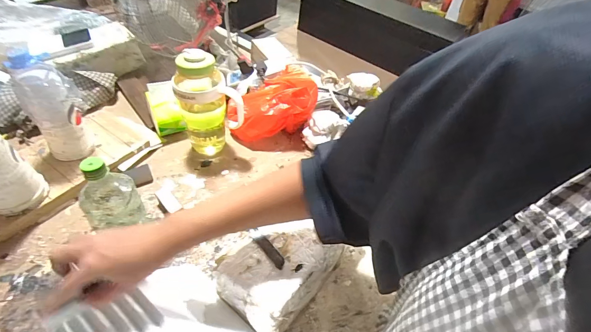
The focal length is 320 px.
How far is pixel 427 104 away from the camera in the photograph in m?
0.242

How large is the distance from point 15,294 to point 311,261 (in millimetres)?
462

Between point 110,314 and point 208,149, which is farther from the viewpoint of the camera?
point 208,149

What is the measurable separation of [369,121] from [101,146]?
1.960 ft

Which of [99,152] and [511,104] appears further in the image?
[99,152]

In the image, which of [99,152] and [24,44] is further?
[24,44]

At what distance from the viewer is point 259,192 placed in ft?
1.350

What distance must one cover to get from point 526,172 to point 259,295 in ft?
1.109

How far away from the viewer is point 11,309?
0.482 meters

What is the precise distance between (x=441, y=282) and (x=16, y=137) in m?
0.853

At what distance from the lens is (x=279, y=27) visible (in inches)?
95.22

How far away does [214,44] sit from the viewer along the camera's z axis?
0.974m

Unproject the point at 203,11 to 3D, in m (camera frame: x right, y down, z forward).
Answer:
(-0.199, -0.333, 0.693)

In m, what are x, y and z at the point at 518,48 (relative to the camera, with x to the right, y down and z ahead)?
(0.130, -0.069, 0.188)

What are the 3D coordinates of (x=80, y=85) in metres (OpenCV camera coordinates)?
(-0.512, -0.192, 0.765)

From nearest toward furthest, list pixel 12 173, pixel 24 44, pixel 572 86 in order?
pixel 572 86 < pixel 12 173 < pixel 24 44

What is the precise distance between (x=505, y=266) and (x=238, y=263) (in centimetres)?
33.9

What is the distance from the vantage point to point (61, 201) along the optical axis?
1.973ft

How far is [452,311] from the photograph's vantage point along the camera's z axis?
0.716 feet

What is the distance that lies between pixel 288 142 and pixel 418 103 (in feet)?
1.753

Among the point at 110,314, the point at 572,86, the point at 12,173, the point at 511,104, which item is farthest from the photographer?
the point at 12,173

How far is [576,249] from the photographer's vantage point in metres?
0.154

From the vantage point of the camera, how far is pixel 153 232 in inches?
15.05
